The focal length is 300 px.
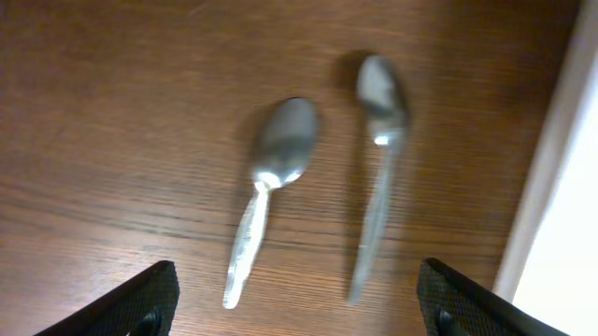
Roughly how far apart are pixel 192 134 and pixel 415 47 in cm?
11.8

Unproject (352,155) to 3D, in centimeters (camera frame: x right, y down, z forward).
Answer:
(2.7, -0.7, 15.7)

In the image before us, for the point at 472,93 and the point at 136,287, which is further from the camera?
the point at 472,93

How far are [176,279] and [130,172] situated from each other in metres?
0.093

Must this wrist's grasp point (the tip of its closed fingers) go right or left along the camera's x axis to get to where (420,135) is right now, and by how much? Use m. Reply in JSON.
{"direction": "right", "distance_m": 0.062}

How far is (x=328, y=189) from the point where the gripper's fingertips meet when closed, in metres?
0.072

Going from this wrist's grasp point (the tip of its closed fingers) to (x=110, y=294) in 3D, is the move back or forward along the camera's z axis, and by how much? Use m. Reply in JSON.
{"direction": "back", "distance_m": 0.025}

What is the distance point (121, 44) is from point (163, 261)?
0.116 meters

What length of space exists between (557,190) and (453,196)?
52 millimetres

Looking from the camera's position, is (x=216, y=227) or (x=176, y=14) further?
(x=216, y=227)

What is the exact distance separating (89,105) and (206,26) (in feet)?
0.246

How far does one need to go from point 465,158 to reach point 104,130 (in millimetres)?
189

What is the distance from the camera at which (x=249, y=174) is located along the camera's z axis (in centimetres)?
16.2

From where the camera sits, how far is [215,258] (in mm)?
177

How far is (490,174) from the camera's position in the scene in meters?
0.155

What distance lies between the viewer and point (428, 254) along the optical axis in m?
0.170

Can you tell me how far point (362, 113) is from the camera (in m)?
0.151

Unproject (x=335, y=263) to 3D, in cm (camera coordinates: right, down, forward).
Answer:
(2.1, 5.5, 17.4)

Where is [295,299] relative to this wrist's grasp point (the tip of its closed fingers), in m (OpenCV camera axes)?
(-0.002, 0.045, 0.087)

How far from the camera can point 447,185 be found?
0.158 meters

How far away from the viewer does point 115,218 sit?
6.84 inches

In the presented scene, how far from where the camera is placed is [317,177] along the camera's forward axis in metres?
0.161

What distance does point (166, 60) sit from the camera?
149 mm

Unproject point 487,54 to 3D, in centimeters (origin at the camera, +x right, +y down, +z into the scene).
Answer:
(8.7, -5.3, 14.0)
